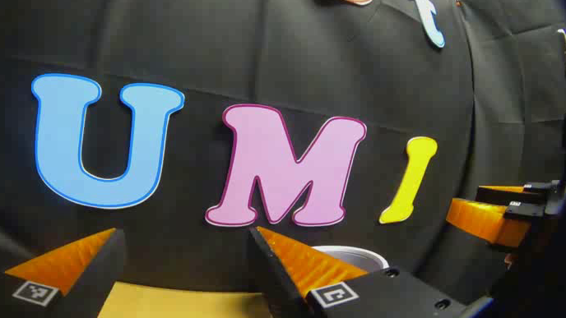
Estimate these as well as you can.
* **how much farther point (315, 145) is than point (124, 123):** 16.7 cm
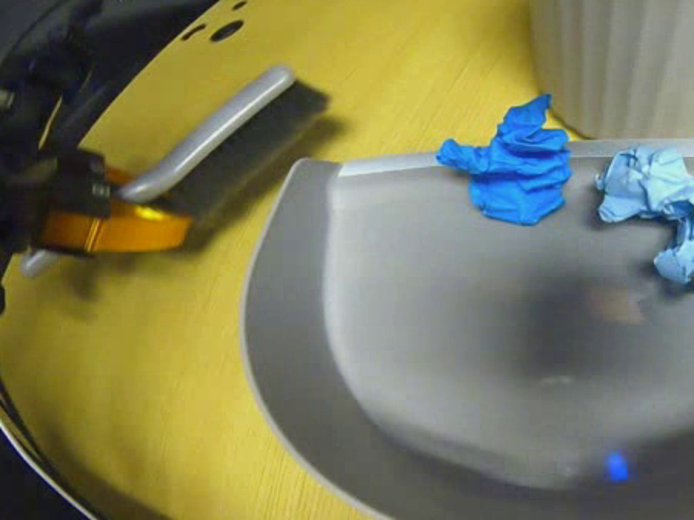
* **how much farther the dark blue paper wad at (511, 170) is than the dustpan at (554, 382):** 2.6 cm
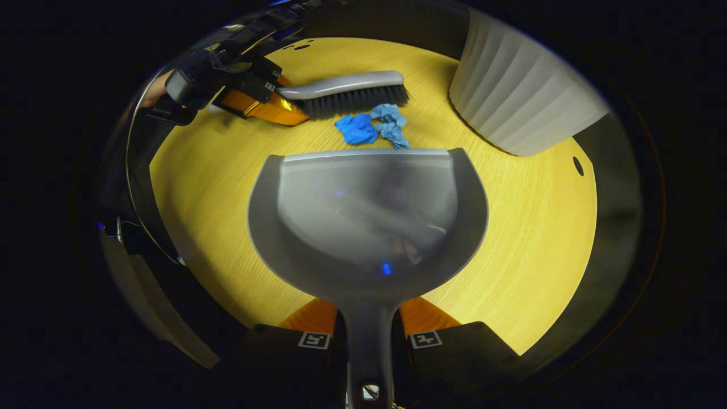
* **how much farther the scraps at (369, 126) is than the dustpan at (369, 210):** 3.3 cm
